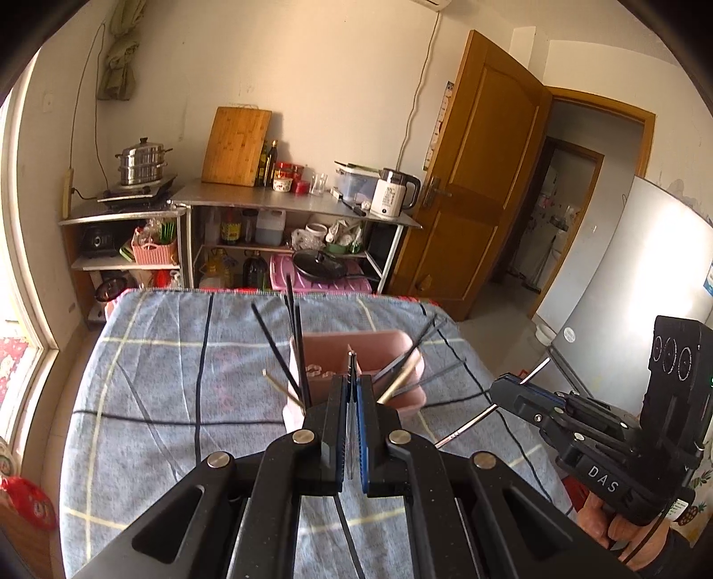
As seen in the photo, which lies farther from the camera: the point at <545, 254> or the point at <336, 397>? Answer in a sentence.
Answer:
Given the point at <545, 254> and the point at <336, 397>, the farther one from the lens is the point at <545, 254>.
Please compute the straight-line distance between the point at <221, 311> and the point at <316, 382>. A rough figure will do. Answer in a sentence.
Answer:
The direct distance between the point at <221, 311> and the point at <316, 382> works out to 0.3 metres.
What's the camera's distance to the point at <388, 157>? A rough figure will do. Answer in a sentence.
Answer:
The point at <388, 157> appears at a camera distance of 1.5 metres.
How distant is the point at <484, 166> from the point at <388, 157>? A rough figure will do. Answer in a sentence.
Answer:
A straight line from the point at <388, 157> to the point at <484, 166> would be 0.6 metres long.
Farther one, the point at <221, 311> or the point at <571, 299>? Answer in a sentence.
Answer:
Of the point at <221, 311> and the point at <571, 299>, the one with the larger depth is the point at <571, 299>.
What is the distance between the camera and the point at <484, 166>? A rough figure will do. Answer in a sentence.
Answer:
Along the camera's viewing axis, the point at <484, 166> is 1.3 metres out.
